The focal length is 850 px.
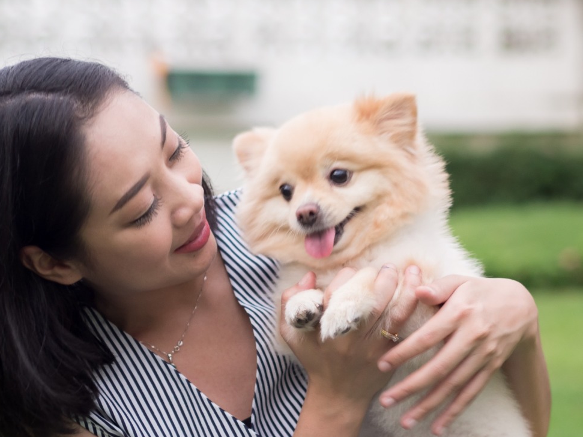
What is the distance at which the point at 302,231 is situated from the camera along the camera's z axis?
1.98 m

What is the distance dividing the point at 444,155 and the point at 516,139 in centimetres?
101

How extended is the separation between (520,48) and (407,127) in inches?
367

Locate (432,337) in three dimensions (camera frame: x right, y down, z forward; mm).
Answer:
(263, 223, 1582)

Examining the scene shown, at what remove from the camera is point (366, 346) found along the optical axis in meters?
1.60

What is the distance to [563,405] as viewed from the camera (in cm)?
567

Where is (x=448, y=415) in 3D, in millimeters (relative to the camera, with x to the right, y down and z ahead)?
(309, 388, 1659)

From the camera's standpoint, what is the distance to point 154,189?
166 cm

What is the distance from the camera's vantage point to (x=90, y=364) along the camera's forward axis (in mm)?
1698

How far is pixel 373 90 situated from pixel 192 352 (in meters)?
0.81

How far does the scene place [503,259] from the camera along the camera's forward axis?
309 inches

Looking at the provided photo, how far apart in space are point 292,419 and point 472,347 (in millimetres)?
413

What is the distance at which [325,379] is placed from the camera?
1.59 m

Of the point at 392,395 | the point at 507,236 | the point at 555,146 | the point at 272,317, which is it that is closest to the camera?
the point at 392,395

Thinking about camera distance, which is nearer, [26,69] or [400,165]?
[26,69]

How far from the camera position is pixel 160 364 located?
173 cm

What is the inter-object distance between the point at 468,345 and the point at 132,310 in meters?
0.74

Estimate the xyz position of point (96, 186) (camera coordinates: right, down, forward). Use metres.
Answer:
(-0.37, -0.06, 1.62)

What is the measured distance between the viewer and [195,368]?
1796 millimetres

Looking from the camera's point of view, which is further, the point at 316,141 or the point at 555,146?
the point at 555,146

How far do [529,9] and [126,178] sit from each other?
1023cm

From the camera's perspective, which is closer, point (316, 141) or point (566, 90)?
point (316, 141)

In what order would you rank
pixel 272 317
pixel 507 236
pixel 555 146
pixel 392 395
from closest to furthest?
pixel 392 395, pixel 272 317, pixel 507 236, pixel 555 146
